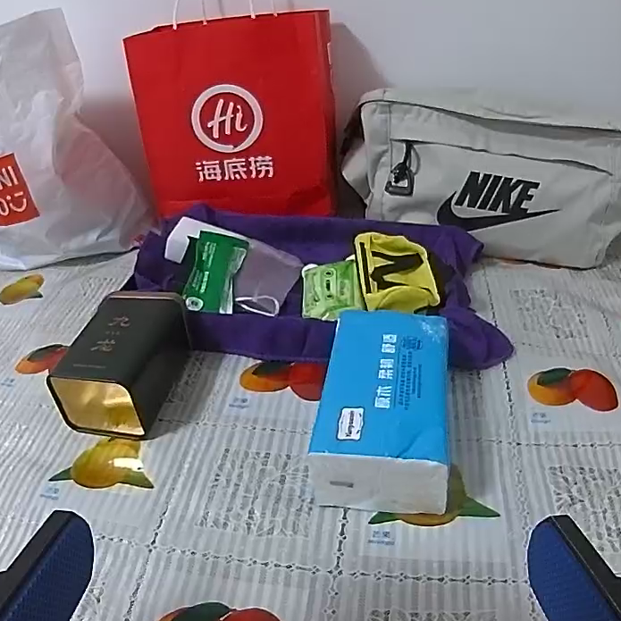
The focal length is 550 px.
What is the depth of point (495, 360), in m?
0.467
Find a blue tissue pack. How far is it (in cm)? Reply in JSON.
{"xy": [381, 419], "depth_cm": 34.8}
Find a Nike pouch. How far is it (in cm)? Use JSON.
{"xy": [541, 185], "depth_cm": 55.6}
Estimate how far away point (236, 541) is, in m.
0.346
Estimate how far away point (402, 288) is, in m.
0.473
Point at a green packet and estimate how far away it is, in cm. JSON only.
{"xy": [327, 286], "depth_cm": 51.1}
